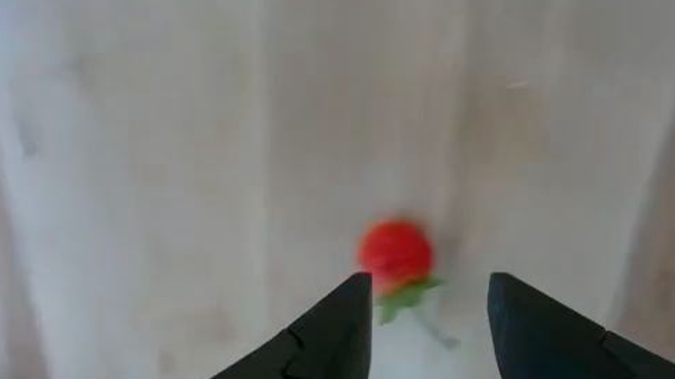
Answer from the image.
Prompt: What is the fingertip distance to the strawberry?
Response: 5.2 cm.

